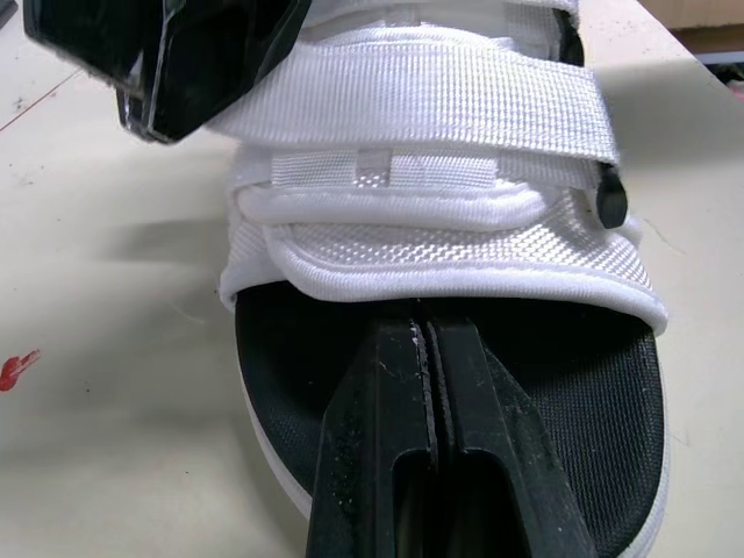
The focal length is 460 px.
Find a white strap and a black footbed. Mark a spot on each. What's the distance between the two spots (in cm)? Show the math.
White strap: at (396, 86), depth ≈ 9.1 cm
Black footbed: at (582, 359), depth ≈ 10.2 cm
Difference across the image ≈ 7.1 cm
Depth difference = 10.2 - 9.1 = 1.1 cm
Distance = sqrt(difference across the image^2 + depth difference^2) = sqrt(7.1^2 + 1.1^2) = 7.2 cm
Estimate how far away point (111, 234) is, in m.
0.170
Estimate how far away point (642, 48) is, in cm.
24.2
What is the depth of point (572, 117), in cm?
9.4
